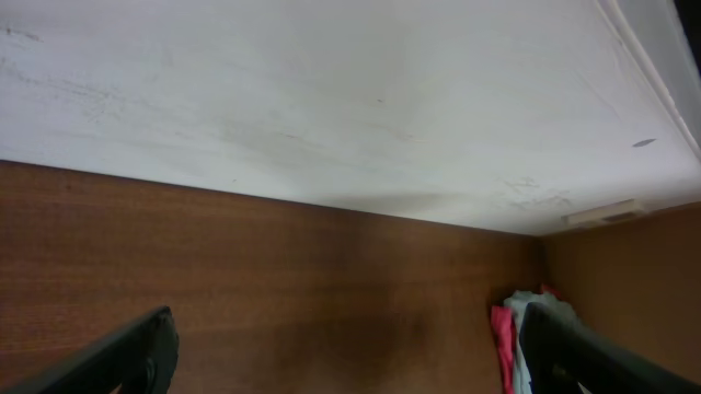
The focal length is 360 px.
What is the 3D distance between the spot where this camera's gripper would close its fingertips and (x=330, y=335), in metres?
0.375

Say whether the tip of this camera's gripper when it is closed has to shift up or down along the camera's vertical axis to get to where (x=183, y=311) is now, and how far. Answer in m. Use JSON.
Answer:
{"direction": "down", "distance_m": 0.076}

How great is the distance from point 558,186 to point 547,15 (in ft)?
1.293

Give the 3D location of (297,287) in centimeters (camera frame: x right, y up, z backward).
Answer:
(-6.6, -10.9, -43.3)

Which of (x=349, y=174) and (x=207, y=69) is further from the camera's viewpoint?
(x=349, y=174)

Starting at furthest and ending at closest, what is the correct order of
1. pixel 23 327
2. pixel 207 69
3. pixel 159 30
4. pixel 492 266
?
pixel 492 266, pixel 23 327, pixel 207 69, pixel 159 30

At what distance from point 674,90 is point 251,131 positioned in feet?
1.191

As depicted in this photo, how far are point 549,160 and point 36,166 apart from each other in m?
0.518

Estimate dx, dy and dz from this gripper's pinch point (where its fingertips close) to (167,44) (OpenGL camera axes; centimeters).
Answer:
(-10.1, 11.8, -9.9)

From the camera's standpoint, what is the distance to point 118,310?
12.12 inches

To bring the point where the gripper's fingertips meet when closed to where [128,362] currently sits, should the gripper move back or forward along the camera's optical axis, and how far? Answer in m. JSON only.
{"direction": "back", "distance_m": 0.020}

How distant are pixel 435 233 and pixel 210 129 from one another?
0.478 metres

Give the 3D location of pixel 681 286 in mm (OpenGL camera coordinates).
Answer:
(699, -188, -745)

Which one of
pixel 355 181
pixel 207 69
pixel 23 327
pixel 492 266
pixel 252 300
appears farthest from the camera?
pixel 492 266

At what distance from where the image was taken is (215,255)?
1.244 feet

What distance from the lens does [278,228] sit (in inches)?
17.37

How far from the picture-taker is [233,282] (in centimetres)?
38.3

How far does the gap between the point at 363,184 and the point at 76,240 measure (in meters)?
0.288

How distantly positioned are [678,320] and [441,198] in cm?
65.3

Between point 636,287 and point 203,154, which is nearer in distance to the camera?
point 203,154

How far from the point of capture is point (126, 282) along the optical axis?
318 millimetres

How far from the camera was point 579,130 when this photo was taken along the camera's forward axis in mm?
349

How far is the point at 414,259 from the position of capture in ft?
1.957

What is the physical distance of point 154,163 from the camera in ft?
1.069

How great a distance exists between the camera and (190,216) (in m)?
0.374

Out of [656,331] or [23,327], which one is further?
[656,331]

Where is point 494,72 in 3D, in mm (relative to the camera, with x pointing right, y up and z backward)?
(99, 87, -246)
